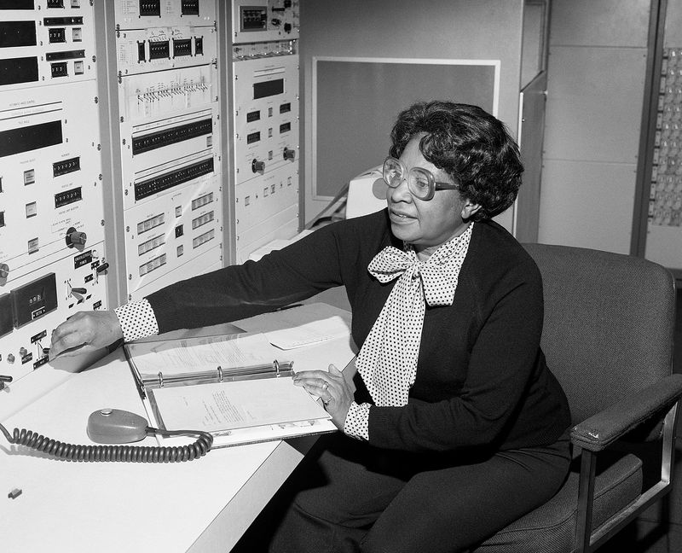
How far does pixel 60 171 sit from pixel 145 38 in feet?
1.31

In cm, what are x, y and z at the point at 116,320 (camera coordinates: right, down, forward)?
(-43, 8, 158)

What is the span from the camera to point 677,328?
13.4 ft

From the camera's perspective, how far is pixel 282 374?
160 centimetres

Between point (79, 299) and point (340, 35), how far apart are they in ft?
4.64

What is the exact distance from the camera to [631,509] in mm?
1657

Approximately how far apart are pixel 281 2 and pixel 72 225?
1176mm

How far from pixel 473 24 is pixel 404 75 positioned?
10.6 inches

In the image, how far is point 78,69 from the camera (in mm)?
1545

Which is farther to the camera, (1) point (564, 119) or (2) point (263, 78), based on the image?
(1) point (564, 119)

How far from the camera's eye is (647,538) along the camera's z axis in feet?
7.61

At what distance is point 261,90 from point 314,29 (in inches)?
16.7

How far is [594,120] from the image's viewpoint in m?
4.39

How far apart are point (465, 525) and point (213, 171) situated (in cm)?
113

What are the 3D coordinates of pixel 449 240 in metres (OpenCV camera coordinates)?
(0.21, -0.07, 1.64)

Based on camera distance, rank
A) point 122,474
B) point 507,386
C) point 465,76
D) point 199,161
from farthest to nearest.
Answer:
point 465,76
point 199,161
point 507,386
point 122,474

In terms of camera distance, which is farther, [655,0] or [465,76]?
[655,0]

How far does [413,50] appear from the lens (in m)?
2.65

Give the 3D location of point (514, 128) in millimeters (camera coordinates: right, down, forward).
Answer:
(564, -481, 2707)

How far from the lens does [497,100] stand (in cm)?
263

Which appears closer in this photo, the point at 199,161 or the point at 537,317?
the point at 537,317

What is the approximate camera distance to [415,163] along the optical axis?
157 centimetres

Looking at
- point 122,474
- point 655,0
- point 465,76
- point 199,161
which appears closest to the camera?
point 122,474
